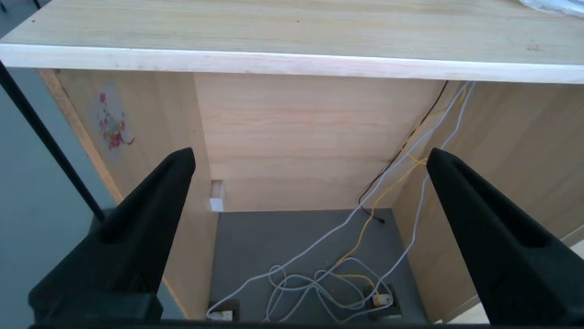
**If you measured straight from the surface at (263, 239) to the surface at (371, 125) with a ruler, what would you get, in mm?**
576 mm

**If you measured straight from the surface at (347, 266) to the surface at (515, 46) with a ruler, what would you get, in mm?**
965 mm

**If you measured straight from the surface at (55, 32) to the surface at (153, 13) with a ruler, what would you get, in mm?**
78 mm

**Between the surface at (263, 239) and the surface at (371, 125), what's closest to the camera?**
the surface at (371, 125)

